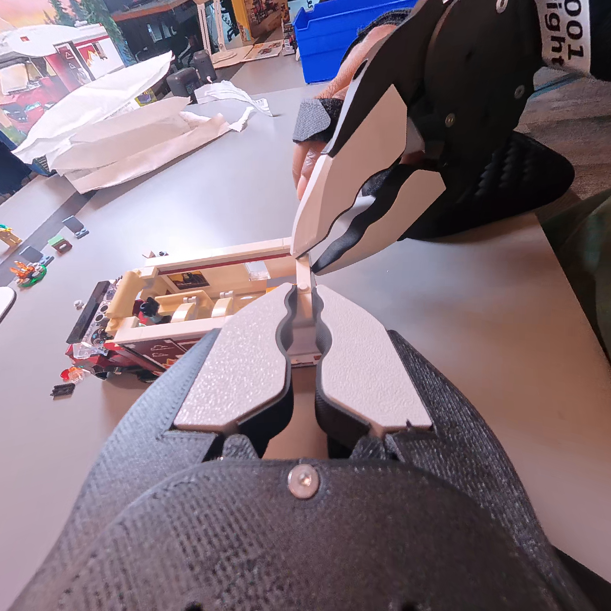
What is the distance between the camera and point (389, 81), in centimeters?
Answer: 11.6 centimeters
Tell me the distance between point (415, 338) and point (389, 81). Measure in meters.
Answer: 0.150 meters
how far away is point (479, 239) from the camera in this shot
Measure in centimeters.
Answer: 22.8 centimeters
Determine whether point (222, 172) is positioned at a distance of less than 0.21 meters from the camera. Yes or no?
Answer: No
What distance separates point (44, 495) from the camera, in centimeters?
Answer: 16.8 centimeters
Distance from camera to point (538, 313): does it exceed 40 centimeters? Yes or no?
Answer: No
